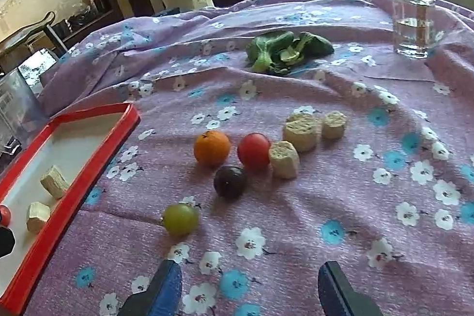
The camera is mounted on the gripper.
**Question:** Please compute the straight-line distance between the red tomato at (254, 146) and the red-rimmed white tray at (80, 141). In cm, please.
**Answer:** Around 30 cm, point to point.

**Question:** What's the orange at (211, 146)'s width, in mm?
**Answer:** The orange at (211, 146): about 34 mm.

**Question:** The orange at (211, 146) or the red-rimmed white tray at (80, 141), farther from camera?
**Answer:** The more distant is the red-rimmed white tray.

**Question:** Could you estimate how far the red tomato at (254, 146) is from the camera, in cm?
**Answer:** I'd estimate 26 cm.

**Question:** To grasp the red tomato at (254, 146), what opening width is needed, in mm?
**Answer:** Probably around 28 mm.

